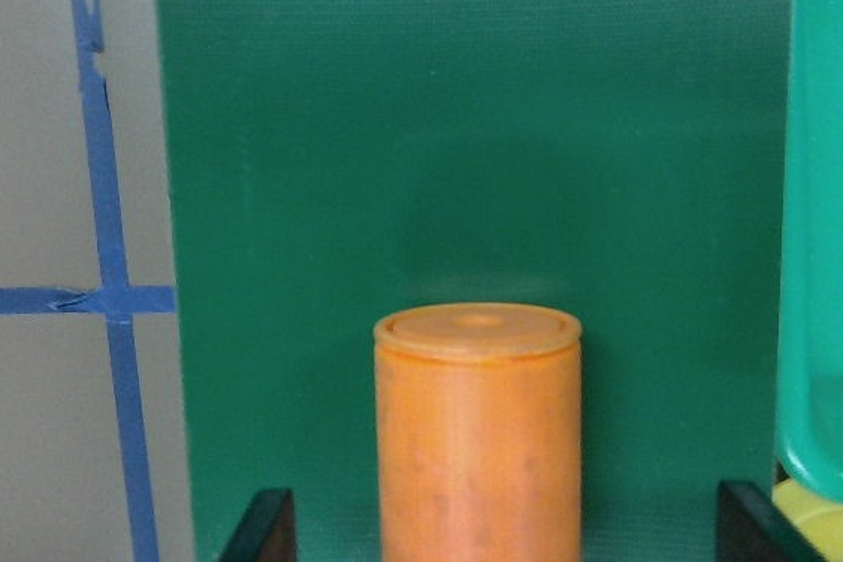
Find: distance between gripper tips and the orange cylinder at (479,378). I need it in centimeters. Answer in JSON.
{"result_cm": 4.4}
